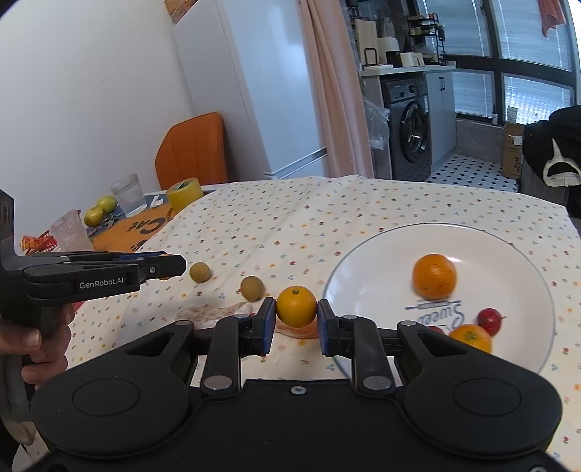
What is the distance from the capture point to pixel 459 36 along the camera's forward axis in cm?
163.0

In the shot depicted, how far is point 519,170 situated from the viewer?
5.286ft

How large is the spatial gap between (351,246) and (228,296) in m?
0.158

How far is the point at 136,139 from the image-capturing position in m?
1.089

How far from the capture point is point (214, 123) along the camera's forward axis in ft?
3.375

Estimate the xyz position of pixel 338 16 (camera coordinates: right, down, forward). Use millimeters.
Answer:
(180, -995, 892)

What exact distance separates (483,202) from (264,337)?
0.399m

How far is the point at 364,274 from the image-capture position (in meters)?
0.254

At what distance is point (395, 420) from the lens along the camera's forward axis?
4.4 centimetres

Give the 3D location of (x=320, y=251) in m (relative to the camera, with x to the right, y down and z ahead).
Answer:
(0.028, 0.014, 0.336)

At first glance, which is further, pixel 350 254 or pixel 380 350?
pixel 350 254

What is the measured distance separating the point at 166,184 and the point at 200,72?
1.860ft

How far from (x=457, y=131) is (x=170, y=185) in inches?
97.83

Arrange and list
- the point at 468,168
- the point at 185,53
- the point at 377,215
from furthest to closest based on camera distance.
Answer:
the point at 468,168, the point at 185,53, the point at 377,215

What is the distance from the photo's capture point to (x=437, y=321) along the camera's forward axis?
0.680ft

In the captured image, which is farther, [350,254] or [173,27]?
[173,27]

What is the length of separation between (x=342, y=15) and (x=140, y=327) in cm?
133.3

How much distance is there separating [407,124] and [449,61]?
1201 millimetres

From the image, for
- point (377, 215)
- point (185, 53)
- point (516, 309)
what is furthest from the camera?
point (185, 53)

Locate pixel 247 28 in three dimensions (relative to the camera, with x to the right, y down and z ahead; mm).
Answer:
(-187, -777, 757)

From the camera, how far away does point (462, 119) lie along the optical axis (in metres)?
2.053

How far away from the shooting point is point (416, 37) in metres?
1.879

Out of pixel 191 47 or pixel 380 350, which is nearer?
pixel 380 350
